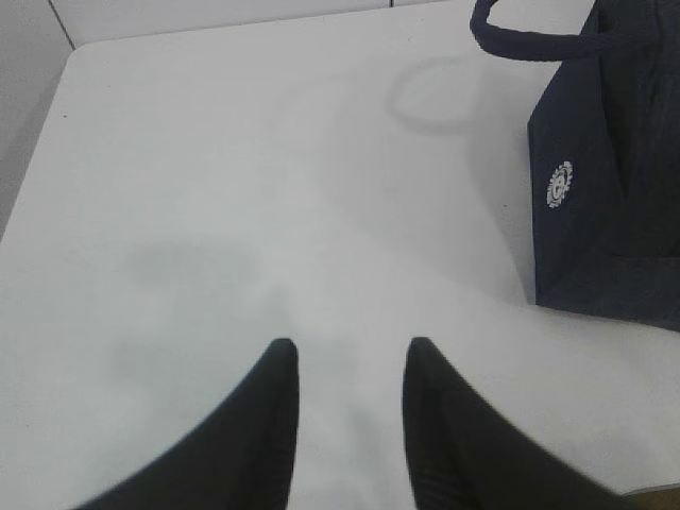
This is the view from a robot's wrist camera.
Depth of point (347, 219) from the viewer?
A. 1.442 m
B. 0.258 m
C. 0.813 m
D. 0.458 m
D. 0.458 m
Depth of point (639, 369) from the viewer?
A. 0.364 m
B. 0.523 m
A. 0.364 m
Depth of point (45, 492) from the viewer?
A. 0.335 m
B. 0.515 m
A. 0.335 m
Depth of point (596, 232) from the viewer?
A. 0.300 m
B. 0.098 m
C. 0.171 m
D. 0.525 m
A. 0.300 m
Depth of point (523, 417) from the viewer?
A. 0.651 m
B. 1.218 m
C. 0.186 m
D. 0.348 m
D. 0.348 m
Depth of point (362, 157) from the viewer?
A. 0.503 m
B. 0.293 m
A. 0.503 m
